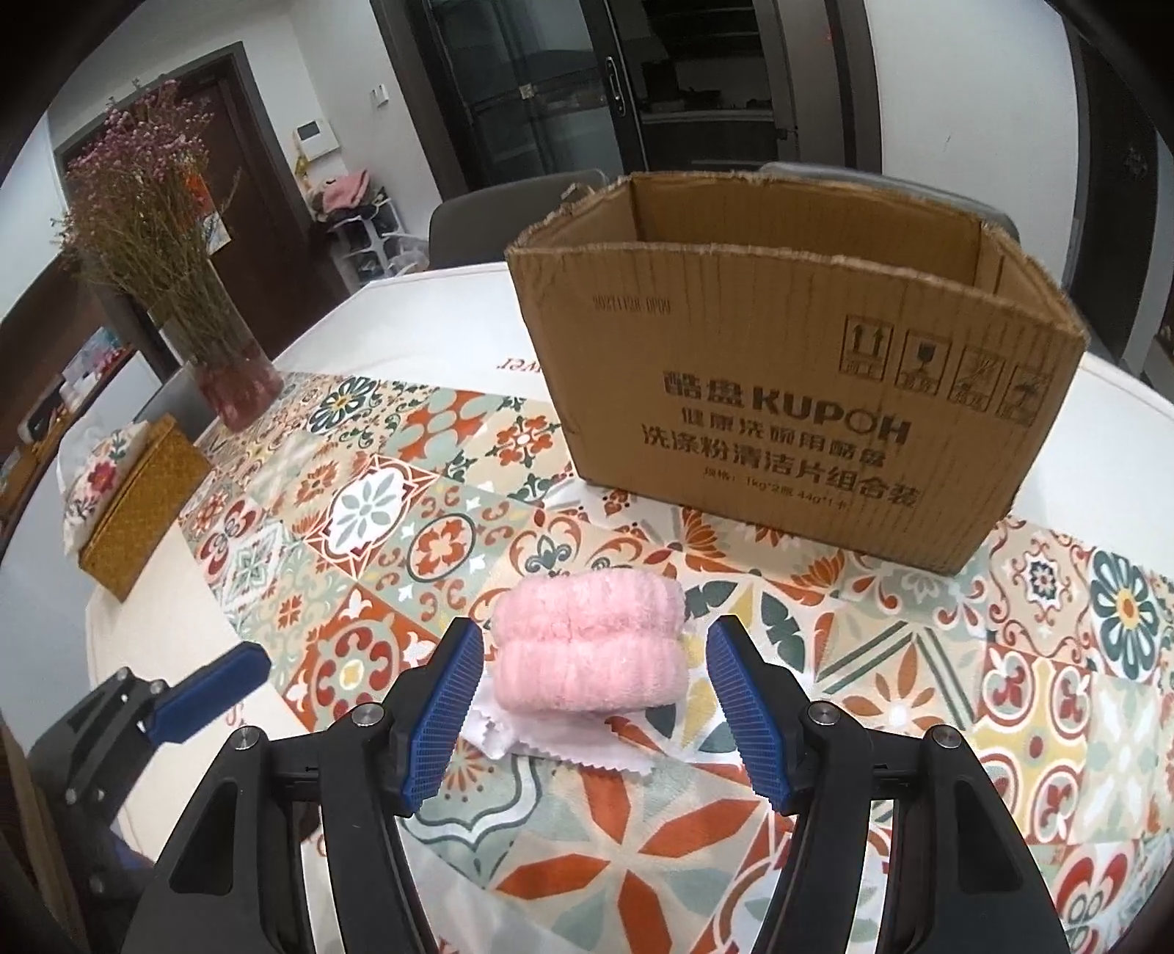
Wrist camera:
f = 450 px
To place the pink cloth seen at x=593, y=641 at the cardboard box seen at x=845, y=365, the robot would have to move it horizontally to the right in the image.
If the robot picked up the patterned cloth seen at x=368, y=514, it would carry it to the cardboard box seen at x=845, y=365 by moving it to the right in the frame.
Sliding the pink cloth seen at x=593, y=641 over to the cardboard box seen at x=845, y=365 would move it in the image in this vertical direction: up.
